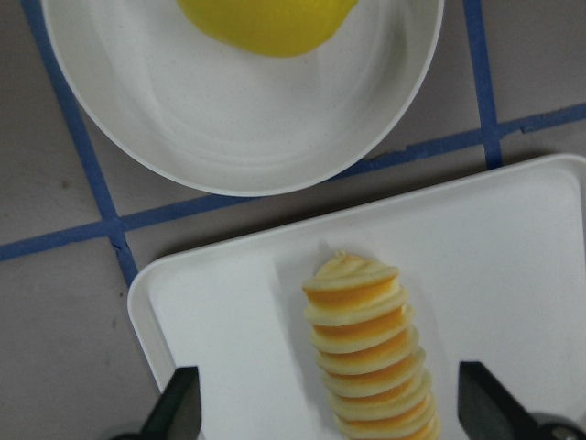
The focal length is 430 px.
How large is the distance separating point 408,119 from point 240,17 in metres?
0.12

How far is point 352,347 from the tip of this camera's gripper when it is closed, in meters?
0.09

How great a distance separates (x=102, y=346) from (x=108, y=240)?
0.254ft

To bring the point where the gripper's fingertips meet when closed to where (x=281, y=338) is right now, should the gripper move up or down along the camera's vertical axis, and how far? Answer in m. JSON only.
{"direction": "down", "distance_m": 0.023}

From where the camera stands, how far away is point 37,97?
244 mm

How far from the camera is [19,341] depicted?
287mm

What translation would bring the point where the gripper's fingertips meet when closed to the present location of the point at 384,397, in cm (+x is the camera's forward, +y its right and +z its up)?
(9.6, 4.2, -4.9)

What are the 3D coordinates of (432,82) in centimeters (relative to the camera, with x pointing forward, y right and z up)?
(24.8, 8.0, 8.0)

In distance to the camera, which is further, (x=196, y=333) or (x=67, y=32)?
(x=196, y=333)

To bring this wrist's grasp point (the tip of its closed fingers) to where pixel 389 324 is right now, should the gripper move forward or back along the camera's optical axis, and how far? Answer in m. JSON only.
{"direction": "forward", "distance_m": 0.086}

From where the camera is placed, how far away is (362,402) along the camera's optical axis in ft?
0.85

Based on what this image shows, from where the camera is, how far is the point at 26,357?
0.952ft

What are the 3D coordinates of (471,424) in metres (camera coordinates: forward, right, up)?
(0.134, 0.056, -0.065)

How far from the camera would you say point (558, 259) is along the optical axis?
28.0cm

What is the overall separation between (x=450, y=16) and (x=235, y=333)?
0.23 meters

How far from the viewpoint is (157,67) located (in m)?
0.24

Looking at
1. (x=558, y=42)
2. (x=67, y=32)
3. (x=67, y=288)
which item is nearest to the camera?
(x=67, y=32)

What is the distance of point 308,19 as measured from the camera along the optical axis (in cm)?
18.7

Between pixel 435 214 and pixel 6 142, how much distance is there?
10.36 inches

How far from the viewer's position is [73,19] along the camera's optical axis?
0.22 meters

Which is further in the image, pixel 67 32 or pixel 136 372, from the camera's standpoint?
pixel 136 372

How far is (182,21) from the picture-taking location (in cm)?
23.2

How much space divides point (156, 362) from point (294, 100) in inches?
7.54

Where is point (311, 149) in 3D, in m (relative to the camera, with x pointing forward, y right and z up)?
(0.248, 0.010, 0.041)

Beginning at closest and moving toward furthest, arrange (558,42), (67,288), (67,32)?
(67,32) → (558,42) → (67,288)

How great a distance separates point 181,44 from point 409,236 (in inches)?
6.99

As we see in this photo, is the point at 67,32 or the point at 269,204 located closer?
the point at 67,32
